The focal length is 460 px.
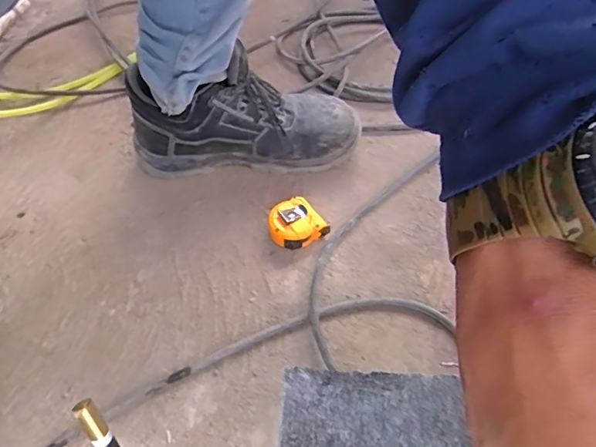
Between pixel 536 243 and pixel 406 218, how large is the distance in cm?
43.5

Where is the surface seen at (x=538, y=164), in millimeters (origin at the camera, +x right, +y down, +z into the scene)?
(67, -16, 129)

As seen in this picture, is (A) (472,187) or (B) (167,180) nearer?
(A) (472,187)

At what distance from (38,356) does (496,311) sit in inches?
18.72

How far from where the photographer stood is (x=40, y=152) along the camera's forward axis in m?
0.638

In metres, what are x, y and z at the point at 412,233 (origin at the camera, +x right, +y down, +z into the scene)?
(0.138, 0.012, 0.557)

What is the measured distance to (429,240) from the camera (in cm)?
54.9

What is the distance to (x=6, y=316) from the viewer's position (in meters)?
0.498

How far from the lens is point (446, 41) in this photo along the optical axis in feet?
0.474

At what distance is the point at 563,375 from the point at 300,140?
472 millimetres

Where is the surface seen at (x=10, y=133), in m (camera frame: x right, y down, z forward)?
(-0.412, -0.129, 0.664)

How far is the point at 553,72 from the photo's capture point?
0.435 feet

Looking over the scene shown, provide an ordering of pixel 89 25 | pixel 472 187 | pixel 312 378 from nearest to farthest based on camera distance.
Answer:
pixel 472 187 < pixel 312 378 < pixel 89 25

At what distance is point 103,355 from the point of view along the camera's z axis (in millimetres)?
473

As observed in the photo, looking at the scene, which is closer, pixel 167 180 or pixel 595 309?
pixel 595 309

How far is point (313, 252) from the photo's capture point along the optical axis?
541 mm

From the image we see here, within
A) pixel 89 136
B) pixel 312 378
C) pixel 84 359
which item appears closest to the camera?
pixel 312 378

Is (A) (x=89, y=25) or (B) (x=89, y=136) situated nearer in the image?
(B) (x=89, y=136)

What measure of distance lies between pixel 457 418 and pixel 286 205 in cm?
35.8

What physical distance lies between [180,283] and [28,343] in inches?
6.40

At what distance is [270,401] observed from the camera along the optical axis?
440mm

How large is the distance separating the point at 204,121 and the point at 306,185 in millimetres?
157

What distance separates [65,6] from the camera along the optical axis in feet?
2.788
